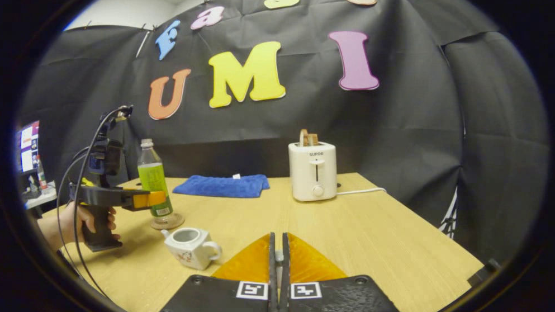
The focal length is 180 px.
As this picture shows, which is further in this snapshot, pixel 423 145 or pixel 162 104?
pixel 162 104

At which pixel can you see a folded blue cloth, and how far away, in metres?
[221, 185], 0.627 metres

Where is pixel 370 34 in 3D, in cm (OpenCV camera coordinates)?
(37.7, -56.8, 48.2)

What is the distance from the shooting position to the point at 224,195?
55.2 cm

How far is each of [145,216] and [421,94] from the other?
104.3cm

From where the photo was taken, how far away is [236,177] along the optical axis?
75.3 cm

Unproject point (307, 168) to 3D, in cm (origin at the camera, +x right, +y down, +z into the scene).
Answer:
(7.8, 3.7, 45.7)

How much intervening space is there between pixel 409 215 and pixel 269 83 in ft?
2.303

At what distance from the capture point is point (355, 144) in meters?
0.645

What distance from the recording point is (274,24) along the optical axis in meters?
0.632

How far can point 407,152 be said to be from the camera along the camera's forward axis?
557 millimetres

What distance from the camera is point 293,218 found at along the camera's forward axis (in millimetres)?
383

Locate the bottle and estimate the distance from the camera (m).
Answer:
[152, 182], 0.300 m

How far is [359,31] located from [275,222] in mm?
827

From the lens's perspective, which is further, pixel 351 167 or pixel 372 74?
pixel 351 167

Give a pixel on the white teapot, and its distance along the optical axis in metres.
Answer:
(190, 247), 0.187 metres

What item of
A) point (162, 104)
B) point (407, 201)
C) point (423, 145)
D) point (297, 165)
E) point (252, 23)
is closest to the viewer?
point (297, 165)

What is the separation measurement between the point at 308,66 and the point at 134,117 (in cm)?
109.1

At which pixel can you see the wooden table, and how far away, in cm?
[370, 241], 24.5 cm

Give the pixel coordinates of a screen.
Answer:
[28,146]

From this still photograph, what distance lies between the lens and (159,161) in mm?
319

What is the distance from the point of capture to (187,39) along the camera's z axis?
2.499ft

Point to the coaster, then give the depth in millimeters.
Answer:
(168, 222), 339 millimeters
